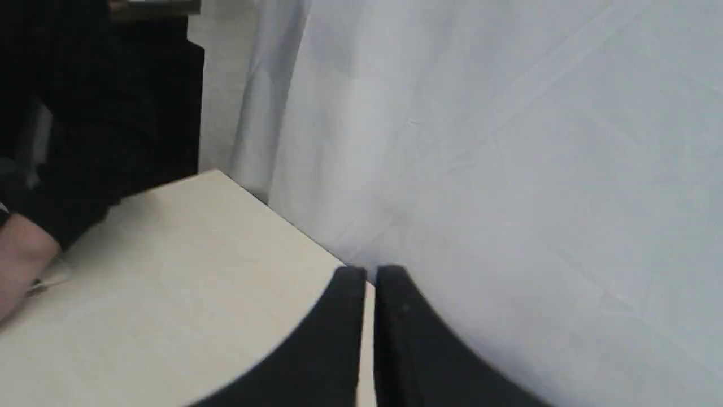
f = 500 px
Input: Give the depth of the white curtain at [508, 142] relative to the camera. Use centimeters. No need to be exact.
Output: Looks like 56 cm.
Input: More than 20 cm between the camera and the spot at [574, 221]? Answer yes or no.
Output: yes
Input: Which is the closer of the two, the spot at [671, 272] or the spot at [409, 44]?
Output: The spot at [671, 272] is in front.
Input: Quick one: depth of the spot at [511, 81] in centimeters? No need to be exact.
Output: It's about 54 cm away.
